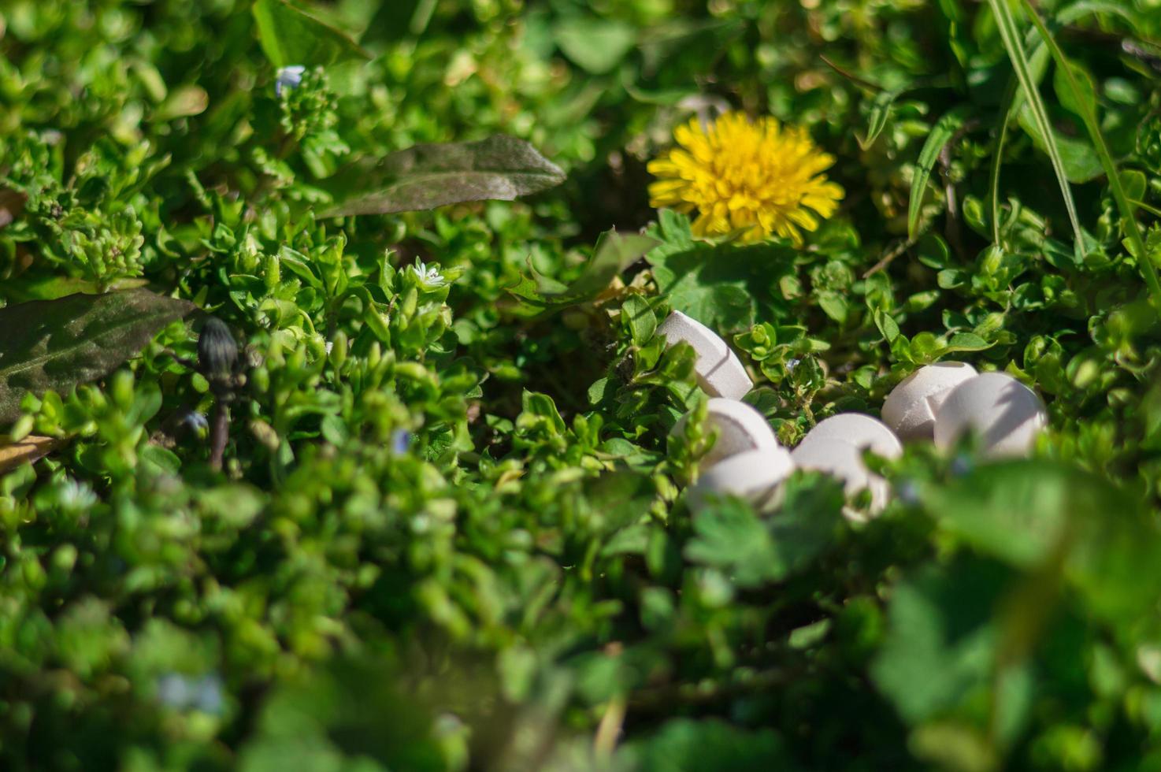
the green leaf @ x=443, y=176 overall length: 4.4 cm
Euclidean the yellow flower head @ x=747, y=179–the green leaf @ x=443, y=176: 6.1 cm
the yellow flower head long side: 3.9 cm
